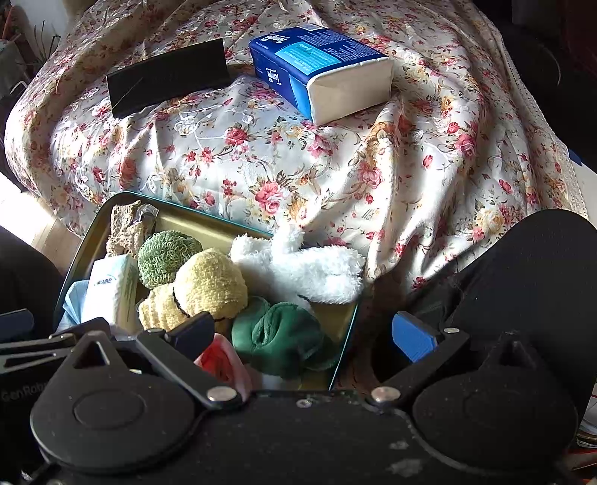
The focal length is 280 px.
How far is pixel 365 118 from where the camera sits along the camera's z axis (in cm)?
25.9

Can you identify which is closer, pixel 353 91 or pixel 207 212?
pixel 353 91

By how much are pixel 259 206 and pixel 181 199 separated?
90 mm

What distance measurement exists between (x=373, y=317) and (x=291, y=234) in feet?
0.348

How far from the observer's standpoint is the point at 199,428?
4.4 cm

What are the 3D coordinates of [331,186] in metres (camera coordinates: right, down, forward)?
(0.027, -0.046, 0.226)

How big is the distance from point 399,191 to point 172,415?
220 mm

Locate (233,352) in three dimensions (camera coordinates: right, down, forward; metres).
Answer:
(-0.042, 0.071, 0.168)

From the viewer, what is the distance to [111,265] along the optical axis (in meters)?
0.224

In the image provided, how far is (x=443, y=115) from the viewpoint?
0.789ft

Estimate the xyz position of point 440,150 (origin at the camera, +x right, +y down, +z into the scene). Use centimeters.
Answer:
(12.3, -8.0, 21.2)

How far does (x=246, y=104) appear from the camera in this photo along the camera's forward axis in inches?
10.91

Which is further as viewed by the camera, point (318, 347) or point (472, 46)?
point (472, 46)

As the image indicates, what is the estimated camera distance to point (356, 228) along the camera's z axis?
0.764 ft

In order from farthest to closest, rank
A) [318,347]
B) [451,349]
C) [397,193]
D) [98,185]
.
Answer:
1. [98,185]
2. [397,193]
3. [318,347]
4. [451,349]

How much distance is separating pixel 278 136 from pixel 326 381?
21.7 centimetres

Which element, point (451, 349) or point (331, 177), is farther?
point (331, 177)

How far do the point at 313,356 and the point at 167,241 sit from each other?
0.503ft

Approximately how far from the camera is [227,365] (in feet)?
0.541

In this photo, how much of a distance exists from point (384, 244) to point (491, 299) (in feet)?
0.309

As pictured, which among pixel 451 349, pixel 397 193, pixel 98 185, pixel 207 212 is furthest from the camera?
pixel 98 185

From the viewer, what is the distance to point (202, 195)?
264 millimetres

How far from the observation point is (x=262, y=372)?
0.178 m
